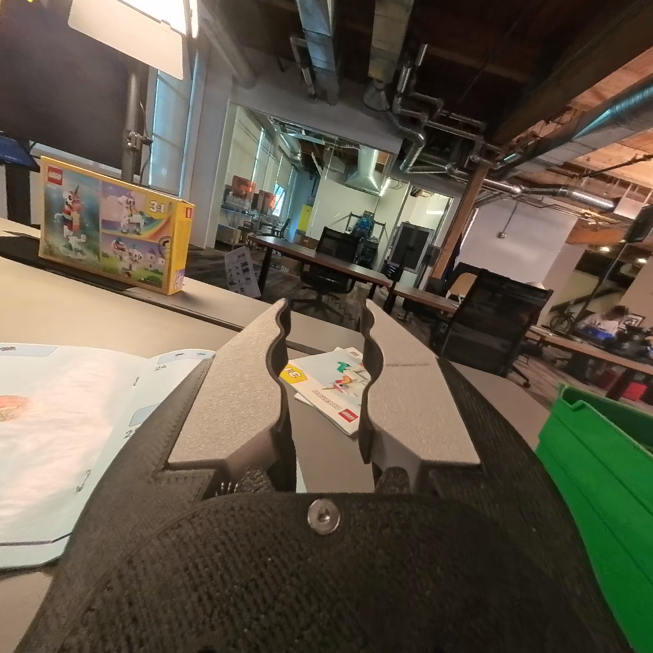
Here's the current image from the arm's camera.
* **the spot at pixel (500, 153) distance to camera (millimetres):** 4171
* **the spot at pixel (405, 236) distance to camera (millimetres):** 1943
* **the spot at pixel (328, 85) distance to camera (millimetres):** 3772
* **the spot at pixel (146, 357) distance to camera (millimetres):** 265
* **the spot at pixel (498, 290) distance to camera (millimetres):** 1702
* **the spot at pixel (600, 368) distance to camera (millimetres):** 4373
